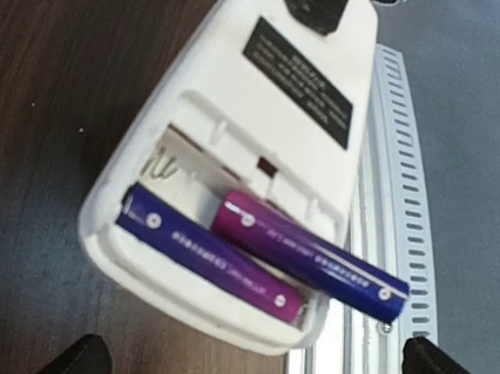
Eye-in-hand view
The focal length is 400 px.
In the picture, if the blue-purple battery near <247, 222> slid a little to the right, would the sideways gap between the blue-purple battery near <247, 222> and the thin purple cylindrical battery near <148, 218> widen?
yes
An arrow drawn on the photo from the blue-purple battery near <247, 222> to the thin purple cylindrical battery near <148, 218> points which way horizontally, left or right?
left
